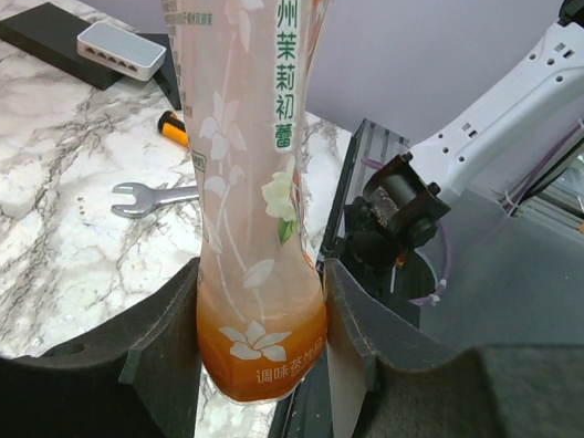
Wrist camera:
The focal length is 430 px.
Seen from the camera, the surface at (196, 199) lies at a depth of 0.529 metres.
Subtracting the depth of the surface at (299, 298) from that of the surface at (125, 200) gives 0.383 metres.
The depth of the surface at (289, 11) is 0.081 metres.
